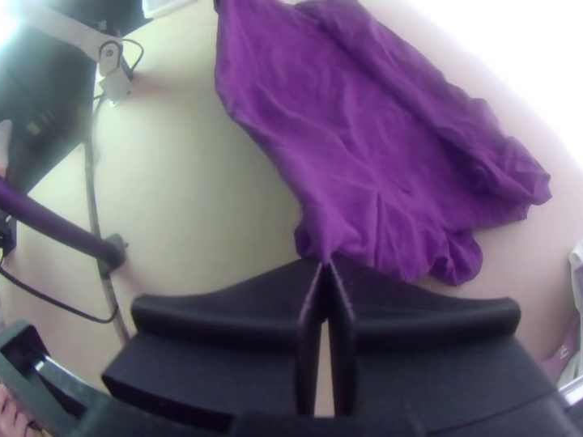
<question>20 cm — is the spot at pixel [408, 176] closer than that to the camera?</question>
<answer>No.</answer>
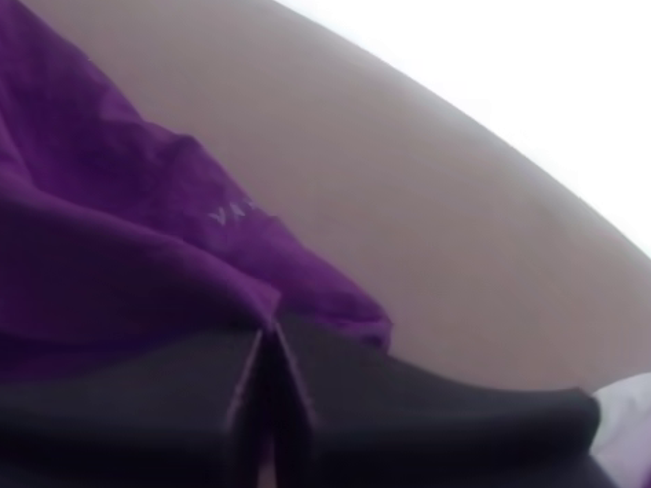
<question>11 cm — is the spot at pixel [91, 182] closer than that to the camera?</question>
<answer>No.</answer>
